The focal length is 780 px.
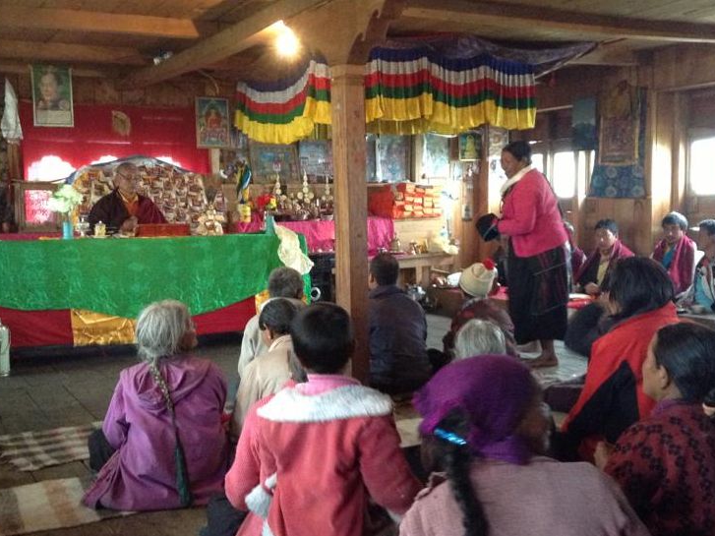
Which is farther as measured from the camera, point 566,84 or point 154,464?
point 566,84

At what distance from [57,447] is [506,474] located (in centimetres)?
329

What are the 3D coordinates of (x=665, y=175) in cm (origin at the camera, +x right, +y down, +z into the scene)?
(336, -101, 860)

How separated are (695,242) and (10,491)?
732cm

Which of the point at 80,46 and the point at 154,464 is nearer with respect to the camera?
the point at 154,464

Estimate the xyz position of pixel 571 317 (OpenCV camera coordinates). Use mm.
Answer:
(1754, 403, 6434)

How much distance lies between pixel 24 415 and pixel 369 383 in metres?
2.12

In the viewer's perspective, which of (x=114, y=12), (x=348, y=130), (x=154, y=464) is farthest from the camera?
(x=114, y=12)

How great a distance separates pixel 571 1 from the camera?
18.8 ft

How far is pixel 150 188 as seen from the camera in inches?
335

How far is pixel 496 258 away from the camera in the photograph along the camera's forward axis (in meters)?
7.44

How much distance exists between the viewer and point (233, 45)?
20.8 feet

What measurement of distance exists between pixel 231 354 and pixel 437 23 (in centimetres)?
322

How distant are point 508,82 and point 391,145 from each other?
296 cm

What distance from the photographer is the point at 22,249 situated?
5.77 metres

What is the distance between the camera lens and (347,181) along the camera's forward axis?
4.46 metres

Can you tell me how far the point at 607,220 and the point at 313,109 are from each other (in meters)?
2.82

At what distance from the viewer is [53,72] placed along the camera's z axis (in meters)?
8.03

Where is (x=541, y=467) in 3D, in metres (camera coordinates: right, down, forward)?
(0.34, 0.36, 1.43)

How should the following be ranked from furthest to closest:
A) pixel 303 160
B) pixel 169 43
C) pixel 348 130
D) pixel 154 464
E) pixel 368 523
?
pixel 303 160
pixel 169 43
pixel 348 130
pixel 154 464
pixel 368 523

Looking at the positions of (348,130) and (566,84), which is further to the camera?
(566,84)

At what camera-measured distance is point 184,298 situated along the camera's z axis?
249 inches

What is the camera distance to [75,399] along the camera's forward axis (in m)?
5.07
